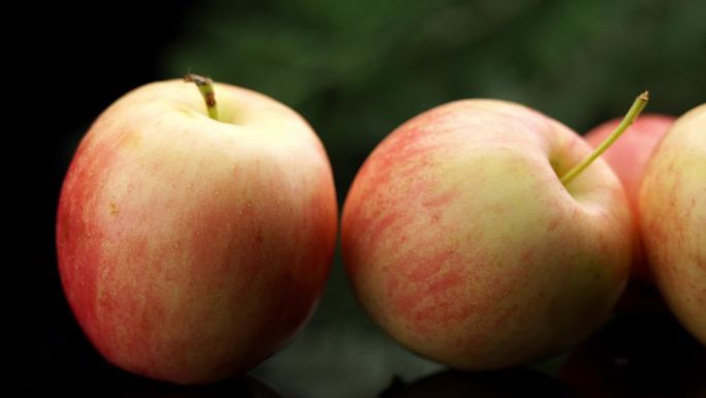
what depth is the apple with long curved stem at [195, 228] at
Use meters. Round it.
About 0.35 m from the camera.
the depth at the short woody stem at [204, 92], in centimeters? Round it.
About 37 cm from the camera.
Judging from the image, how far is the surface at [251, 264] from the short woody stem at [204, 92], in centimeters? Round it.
Approximately 5 cm.
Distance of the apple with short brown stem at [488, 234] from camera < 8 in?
nope
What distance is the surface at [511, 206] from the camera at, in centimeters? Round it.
35 cm, roughly.
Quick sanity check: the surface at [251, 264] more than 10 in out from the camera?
yep
